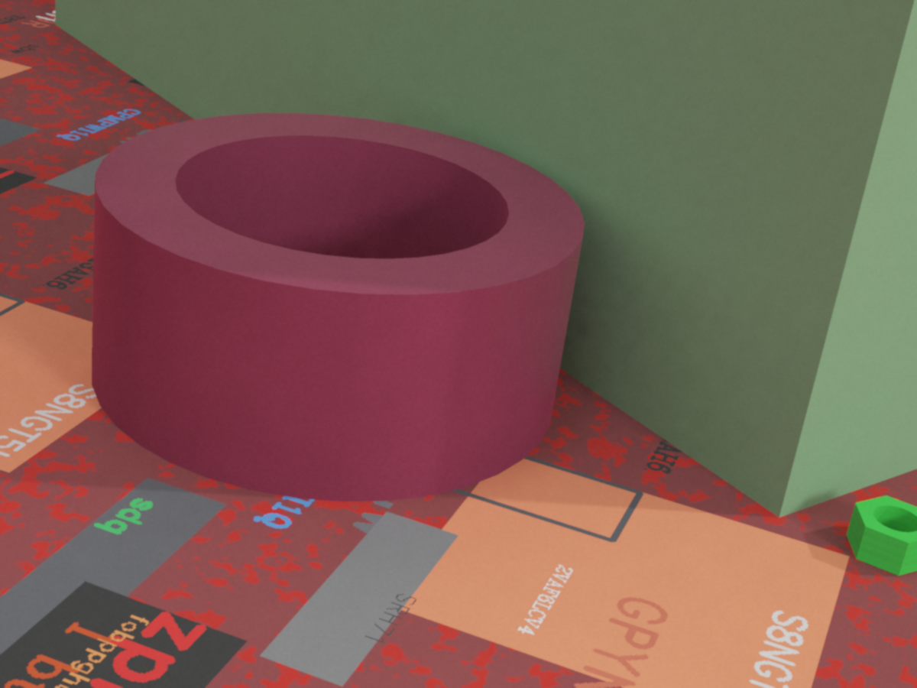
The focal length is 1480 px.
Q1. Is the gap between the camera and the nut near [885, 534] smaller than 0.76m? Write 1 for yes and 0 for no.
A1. 1

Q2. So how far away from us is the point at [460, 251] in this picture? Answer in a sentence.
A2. The distance from the camera to the point at [460, 251] is 0.314m.

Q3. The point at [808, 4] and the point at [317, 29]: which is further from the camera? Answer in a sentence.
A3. In terms of distance to the camera, between the point at [808, 4] and the point at [317, 29] the larger belongs to the point at [317, 29].

